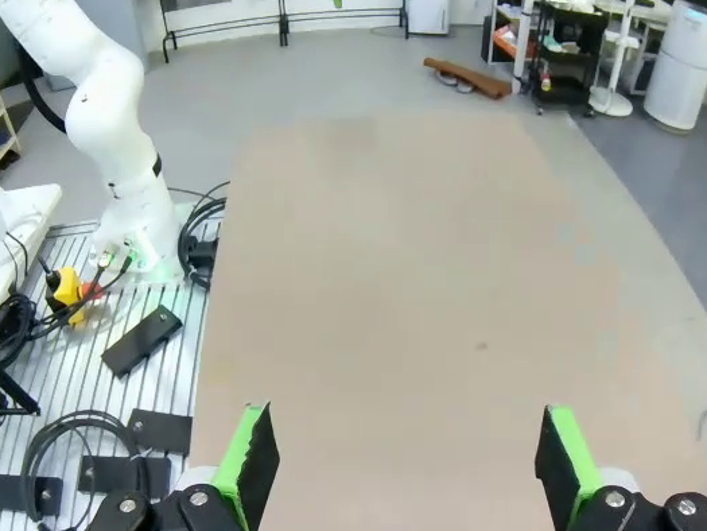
Prompt: Tell me whether the table at pixel (408, 280) is closer to the camera than the spot at (513, 0). Yes or no?
Response: yes

Prompt: Please report the distance between the lens and the spot at (276, 18). Reply in plain English.
Response: Looking through the camera, the spot at (276, 18) is about 3.80 m away.

Prompt: Any idea how far the table at pixel (408, 280) is from the spot at (16, 95)? Reply in plain English.
Response: The table at pixel (408, 280) and the spot at (16, 95) sit about 4.72 m from each other.

Prompt: Could you estimate how far the spot at (225, 140) is from the camera? Reply in plain English.
Response: The distance from the camera to the spot at (225, 140) comes out to 2.62 m.

